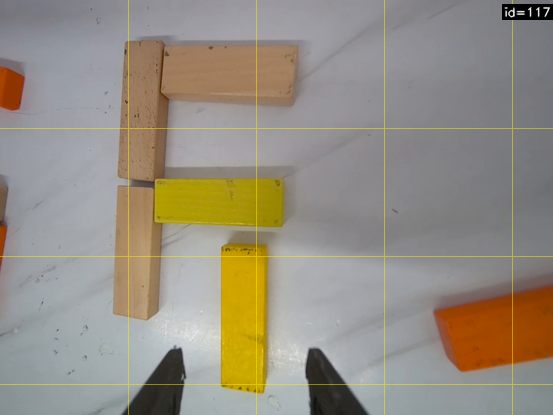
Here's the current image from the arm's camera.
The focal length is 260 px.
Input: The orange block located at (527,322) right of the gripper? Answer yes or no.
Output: Yes
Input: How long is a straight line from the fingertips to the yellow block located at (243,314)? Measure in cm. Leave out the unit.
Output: 7.4
